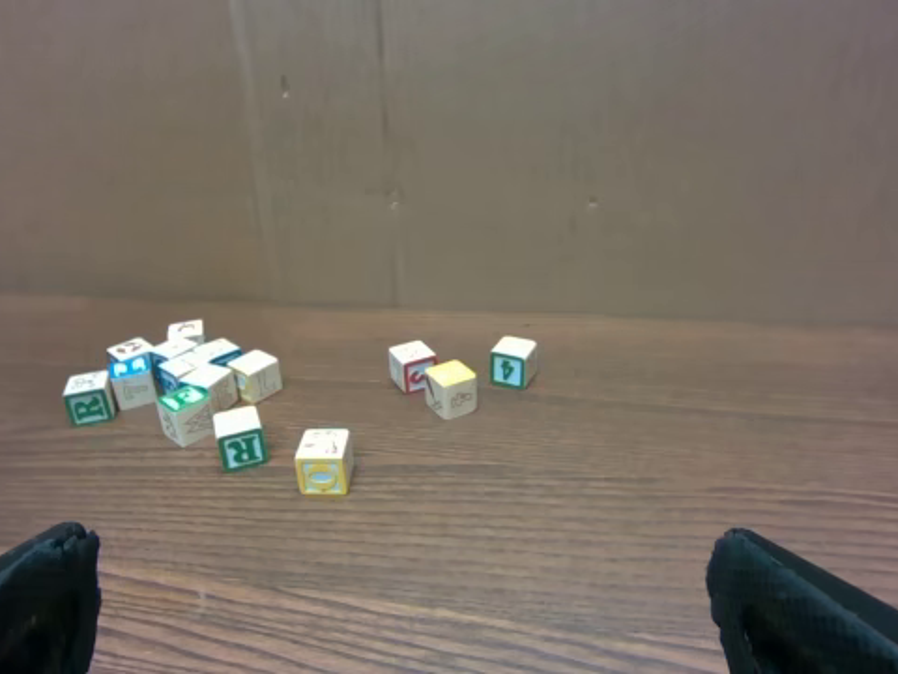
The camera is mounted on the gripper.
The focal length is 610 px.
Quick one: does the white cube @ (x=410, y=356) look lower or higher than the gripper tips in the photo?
higher

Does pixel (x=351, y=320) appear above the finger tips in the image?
yes

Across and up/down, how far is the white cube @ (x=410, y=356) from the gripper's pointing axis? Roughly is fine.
1 centimetre left, then 14 centimetres down

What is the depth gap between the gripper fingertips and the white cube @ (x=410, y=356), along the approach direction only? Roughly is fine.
36 centimetres

